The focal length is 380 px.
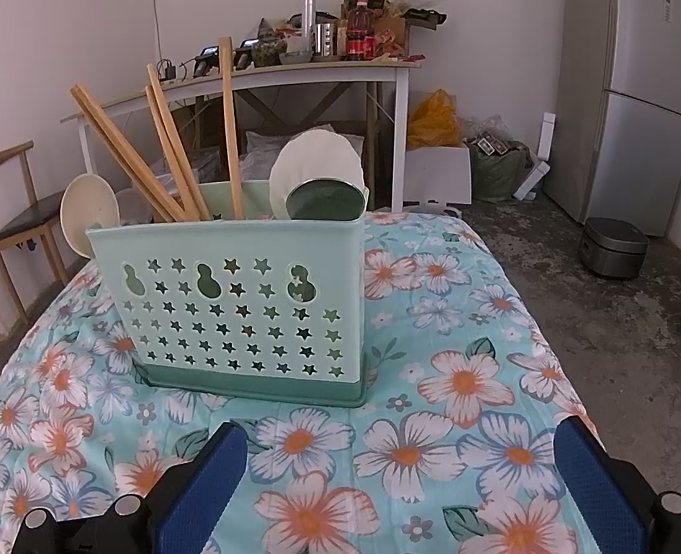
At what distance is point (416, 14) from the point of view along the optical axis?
5.202 ft

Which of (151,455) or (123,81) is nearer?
(151,455)

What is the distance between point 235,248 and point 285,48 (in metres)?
1.273

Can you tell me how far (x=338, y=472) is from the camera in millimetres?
206

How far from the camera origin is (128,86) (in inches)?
73.04

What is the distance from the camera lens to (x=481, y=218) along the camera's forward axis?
1721 mm

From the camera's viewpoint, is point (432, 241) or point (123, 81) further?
point (123, 81)

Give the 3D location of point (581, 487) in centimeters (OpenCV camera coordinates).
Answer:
(6.0, 5.3, 7.2)

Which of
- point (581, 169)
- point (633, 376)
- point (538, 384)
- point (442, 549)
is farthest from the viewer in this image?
point (581, 169)

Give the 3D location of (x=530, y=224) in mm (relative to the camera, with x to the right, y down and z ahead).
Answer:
(908, -274, 1678)

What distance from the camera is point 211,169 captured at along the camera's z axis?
4.621ft

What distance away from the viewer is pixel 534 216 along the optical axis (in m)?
1.761

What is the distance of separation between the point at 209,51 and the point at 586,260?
1.778m

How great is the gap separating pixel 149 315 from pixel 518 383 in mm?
266

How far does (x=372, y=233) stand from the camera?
423 millimetres

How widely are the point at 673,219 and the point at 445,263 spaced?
2.088 metres

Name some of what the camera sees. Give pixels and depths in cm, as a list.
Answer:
- mint utensil holder [241, 307]: 22.2 cm
- dark-bowled ladle [324, 201]: 17.7 cm
- fridge [632, 83]: 119.8 cm

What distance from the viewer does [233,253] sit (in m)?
0.200
